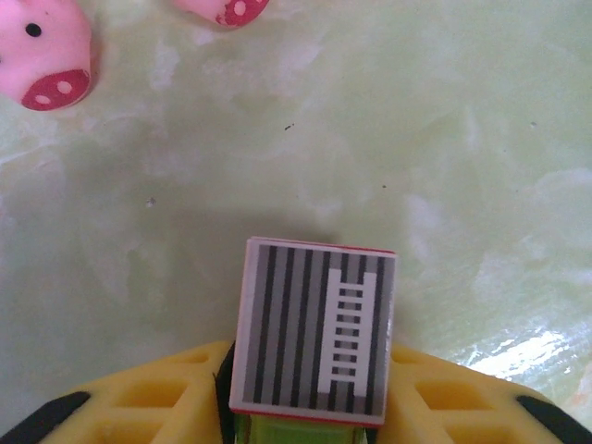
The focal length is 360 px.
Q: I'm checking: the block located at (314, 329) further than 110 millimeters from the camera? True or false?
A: false
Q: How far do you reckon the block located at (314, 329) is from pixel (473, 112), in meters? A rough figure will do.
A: about 0.08 meters
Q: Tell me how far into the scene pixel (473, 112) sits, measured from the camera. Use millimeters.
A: about 100 millimeters
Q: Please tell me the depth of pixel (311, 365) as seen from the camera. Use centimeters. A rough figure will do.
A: about 6 centimeters
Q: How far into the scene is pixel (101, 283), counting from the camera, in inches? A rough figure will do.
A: about 4 inches
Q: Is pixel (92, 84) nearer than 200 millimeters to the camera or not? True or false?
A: true
